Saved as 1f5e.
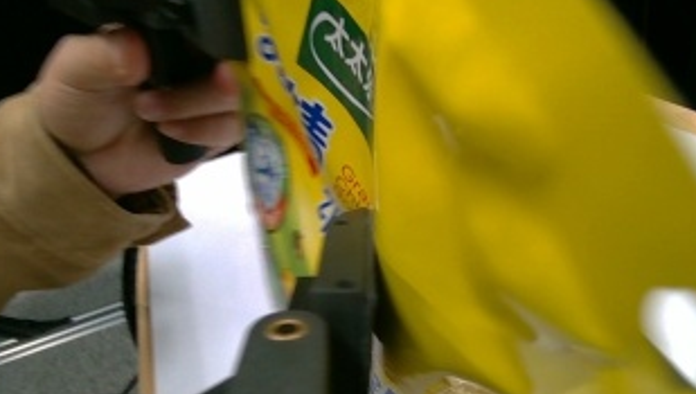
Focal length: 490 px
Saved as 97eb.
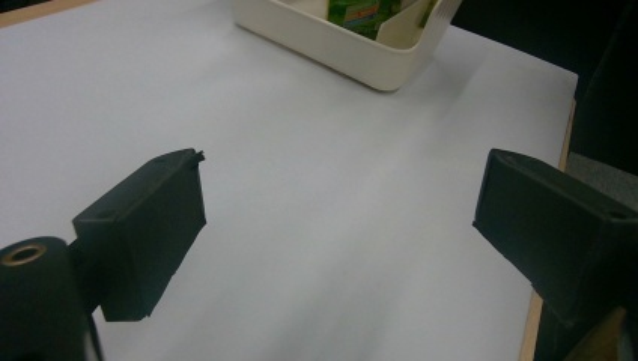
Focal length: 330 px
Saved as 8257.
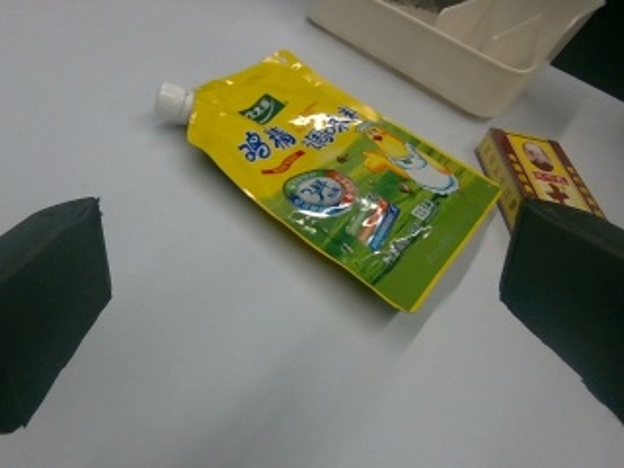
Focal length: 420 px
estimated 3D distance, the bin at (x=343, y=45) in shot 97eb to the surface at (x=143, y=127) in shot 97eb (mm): 187
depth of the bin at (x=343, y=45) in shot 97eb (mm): 302
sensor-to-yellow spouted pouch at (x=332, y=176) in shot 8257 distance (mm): 250
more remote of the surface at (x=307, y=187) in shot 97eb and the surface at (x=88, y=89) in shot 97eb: surface at (x=88, y=89) in shot 97eb
